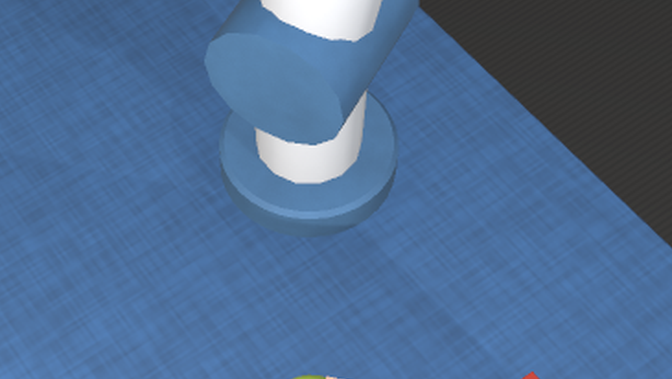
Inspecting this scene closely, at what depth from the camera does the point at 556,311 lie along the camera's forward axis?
3.192 feet

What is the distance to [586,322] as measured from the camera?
3.179 ft

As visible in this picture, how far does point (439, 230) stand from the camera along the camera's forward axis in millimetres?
1007

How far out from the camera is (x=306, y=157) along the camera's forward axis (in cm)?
95.5

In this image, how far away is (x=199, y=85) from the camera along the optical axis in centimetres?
107.5
